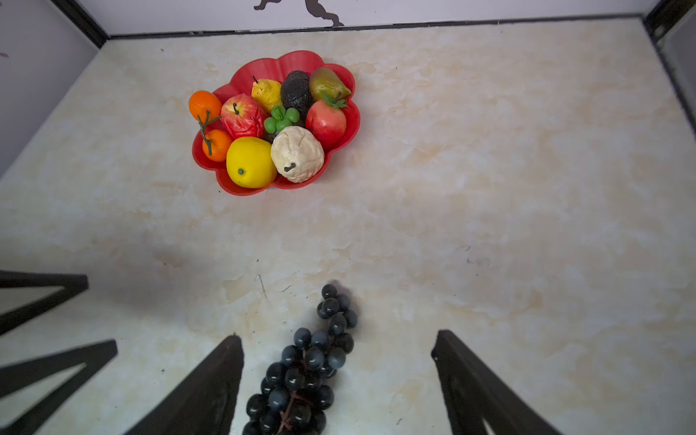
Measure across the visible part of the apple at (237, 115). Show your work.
Actual span ≈ 6.3 cm
Opposite edges: (221, 117), (266, 114)
Span in pixels = sqrt((266 - 221)^2 + (117 - 114)^2) = 45 px
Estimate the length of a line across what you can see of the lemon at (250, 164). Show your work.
Actual span ≈ 6.6 cm
Opposite edges: (244, 137), (256, 188)
Span in pixels = sqrt((256 - 244)^2 + (188 - 137)^2) = 52 px
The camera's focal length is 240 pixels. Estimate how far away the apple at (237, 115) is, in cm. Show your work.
Distance = focal length * actual span / span in pixels = 240 * 6.3 / 45 = 33.6 cm
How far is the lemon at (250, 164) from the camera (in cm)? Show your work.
Distance = focal length * actual span / span in pixels = 240 * 6.6 / 52 = 30.5 cm
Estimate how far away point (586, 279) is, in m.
0.260
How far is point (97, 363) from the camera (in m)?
0.184
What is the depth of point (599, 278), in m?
0.259
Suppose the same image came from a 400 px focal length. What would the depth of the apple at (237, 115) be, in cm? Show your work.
Distance = focal length * actual span / span in pixels = 400 * 6.3 / 45 = 56.0 cm
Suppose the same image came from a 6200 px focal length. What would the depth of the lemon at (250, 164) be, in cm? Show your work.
Distance = focal length * actual span / span in pixels = 6200 * 6.6 / 52 = 786.9 cm
